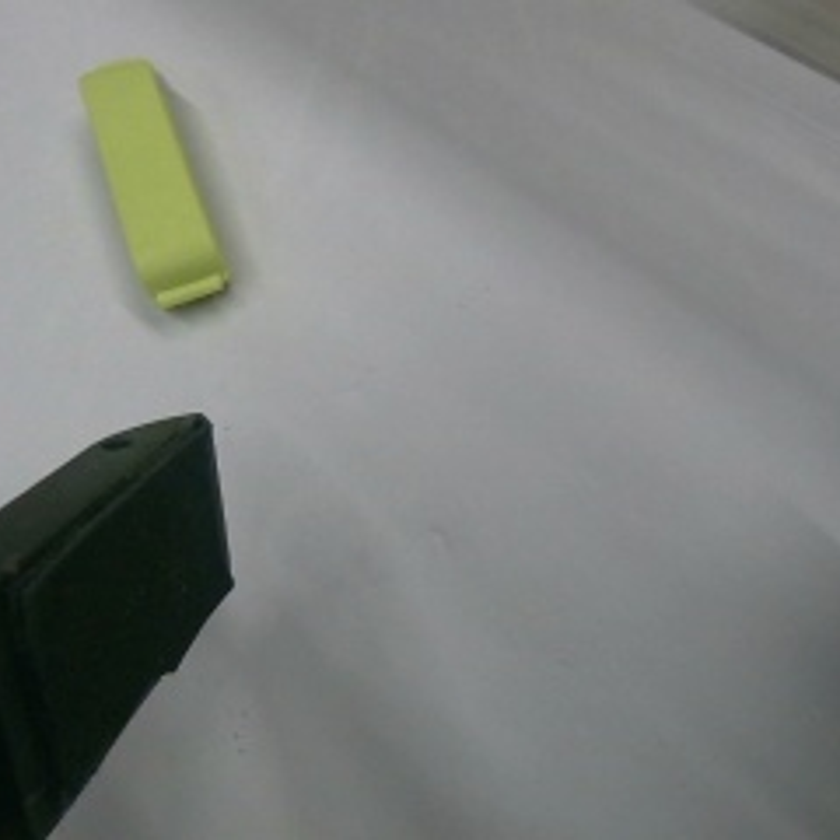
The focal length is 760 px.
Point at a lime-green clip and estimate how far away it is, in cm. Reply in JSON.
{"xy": [155, 180], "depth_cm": 12.7}
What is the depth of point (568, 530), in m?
0.109
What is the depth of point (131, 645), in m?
0.067
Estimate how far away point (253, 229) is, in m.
0.136
